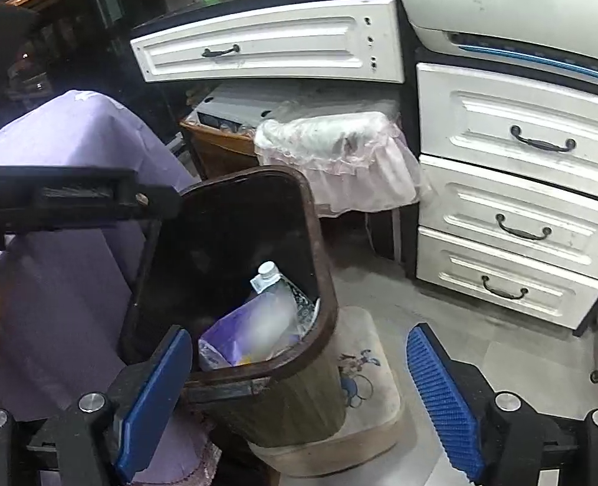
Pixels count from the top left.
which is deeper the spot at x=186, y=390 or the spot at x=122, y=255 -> The spot at x=122, y=255
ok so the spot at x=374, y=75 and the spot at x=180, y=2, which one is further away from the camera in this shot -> The spot at x=180, y=2
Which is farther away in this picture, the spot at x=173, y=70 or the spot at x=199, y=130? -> The spot at x=199, y=130
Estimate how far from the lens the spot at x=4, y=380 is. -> Approximately 15.9 centimeters
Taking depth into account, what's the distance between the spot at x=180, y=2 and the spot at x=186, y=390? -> Approximately 149.5 centimeters
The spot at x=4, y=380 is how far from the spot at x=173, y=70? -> Approximately 87.4 centimeters
